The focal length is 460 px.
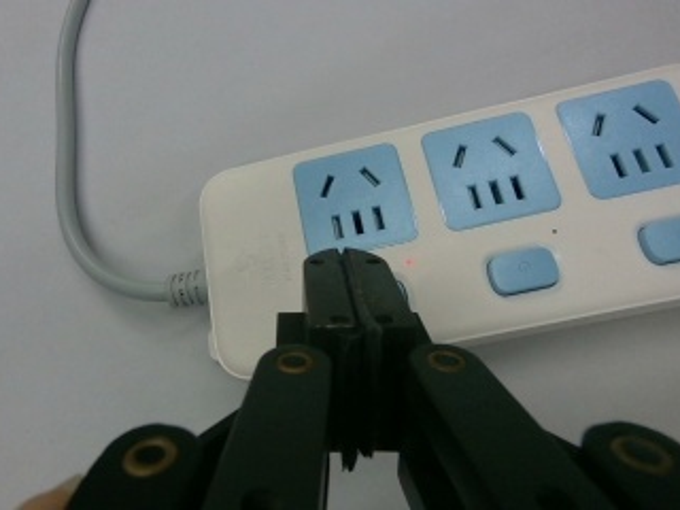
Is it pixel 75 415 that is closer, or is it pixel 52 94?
pixel 75 415

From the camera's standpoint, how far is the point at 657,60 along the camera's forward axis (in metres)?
0.185

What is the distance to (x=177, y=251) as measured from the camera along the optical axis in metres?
0.177

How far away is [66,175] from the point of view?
0.186 m

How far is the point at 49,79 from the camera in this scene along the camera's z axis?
21.0 cm

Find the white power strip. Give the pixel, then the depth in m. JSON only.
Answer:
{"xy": [491, 200], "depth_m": 0.141}

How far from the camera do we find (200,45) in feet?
0.680

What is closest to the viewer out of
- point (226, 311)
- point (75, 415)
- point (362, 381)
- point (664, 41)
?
point (362, 381)

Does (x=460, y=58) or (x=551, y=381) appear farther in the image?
(x=460, y=58)

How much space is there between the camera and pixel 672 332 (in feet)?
0.508

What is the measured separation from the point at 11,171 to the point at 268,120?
12.0cm

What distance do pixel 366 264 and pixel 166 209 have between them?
0.111 m

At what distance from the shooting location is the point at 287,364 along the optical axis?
7.2 centimetres

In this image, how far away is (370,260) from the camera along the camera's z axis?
11.0cm

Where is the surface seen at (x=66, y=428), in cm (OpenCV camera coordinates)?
(-10.0, 6.4, 16.0)

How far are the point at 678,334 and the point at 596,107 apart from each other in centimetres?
7.7

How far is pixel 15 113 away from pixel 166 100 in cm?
7.7

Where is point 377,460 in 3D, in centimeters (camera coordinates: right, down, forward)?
(1.1, 6.5, 14.7)
